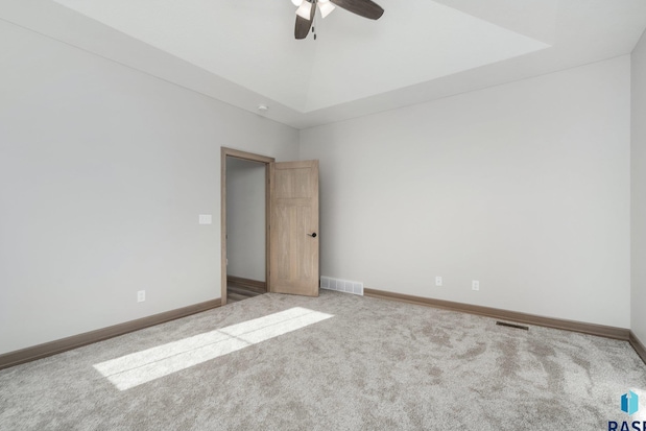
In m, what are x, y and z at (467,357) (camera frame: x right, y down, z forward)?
(1.25, 1.23, 2.53)

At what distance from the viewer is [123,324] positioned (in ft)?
9.85

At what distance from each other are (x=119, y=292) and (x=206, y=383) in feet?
5.20

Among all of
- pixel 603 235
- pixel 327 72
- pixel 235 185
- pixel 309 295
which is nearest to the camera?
pixel 603 235

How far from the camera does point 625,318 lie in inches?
114

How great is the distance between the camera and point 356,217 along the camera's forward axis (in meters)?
4.70

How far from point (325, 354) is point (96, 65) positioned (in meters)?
3.53

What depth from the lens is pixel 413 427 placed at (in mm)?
1681

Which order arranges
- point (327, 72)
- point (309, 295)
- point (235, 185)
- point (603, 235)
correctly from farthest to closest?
point (235, 185) → point (309, 295) → point (327, 72) → point (603, 235)

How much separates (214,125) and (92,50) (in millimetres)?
1418

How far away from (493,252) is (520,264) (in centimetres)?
30

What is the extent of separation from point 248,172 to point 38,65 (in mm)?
3063

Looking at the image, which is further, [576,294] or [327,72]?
[327,72]

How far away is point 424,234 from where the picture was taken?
13.3 ft

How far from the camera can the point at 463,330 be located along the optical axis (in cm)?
314

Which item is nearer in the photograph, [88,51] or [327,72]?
[88,51]

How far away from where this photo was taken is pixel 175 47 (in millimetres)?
2805

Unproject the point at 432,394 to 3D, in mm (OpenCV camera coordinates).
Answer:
(746, 1224, 1984)

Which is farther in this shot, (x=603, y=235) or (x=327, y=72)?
(x=327, y=72)

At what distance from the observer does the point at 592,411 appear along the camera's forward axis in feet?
5.97

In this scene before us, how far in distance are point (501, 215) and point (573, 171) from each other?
2.66ft

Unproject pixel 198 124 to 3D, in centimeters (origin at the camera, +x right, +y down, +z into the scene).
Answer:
(-161, -117, 372)

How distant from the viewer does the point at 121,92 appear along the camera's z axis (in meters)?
3.00
